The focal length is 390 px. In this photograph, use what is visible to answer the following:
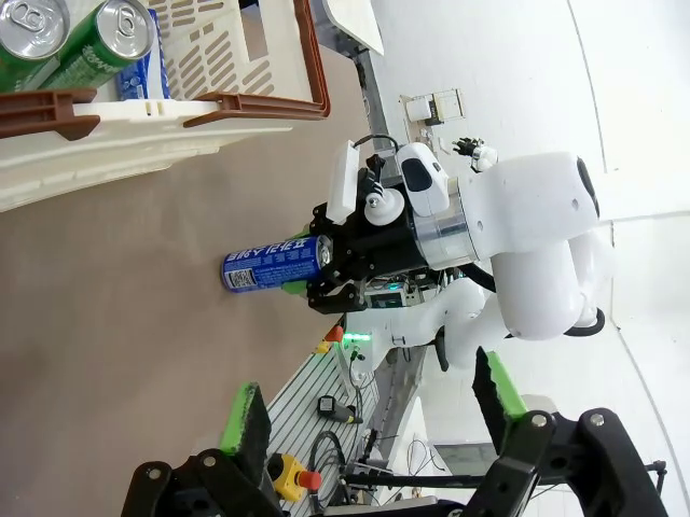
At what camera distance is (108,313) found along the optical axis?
31.4 cm

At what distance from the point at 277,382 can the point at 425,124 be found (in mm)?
2755

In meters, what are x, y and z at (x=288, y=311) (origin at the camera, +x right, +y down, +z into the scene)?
(-0.090, 0.074, 0.611)

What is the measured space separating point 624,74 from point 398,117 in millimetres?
2846

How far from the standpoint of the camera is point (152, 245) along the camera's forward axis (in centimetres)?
37.2

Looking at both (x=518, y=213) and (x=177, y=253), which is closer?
(x=518, y=213)

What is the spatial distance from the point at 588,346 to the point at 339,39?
442.1 cm

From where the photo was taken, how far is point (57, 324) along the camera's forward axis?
262 mm

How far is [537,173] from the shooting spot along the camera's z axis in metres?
0.32

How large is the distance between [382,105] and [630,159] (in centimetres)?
308.6

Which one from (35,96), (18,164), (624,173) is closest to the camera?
(35,96)

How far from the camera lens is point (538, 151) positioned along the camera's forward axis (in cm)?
399.3

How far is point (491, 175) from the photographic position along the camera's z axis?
0.34 metres

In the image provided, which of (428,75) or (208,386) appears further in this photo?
(428,75)

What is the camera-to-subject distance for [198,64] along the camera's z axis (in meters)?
0.33

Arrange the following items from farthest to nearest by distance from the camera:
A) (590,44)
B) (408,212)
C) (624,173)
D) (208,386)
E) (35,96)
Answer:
(624,173)
(590,44)
(208,386)
(408,212)
(35,96)

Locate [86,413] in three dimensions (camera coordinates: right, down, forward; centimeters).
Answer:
(-22.6, 13.0, 27.2)

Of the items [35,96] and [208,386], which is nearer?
[35,96]

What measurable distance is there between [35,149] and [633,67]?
5.06 m

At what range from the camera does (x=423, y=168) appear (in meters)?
0.35

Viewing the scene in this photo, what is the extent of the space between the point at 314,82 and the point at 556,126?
14.743 feet

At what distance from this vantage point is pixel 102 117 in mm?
123

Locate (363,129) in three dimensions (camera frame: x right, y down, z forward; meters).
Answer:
(0.051, -0.378, 1.050)
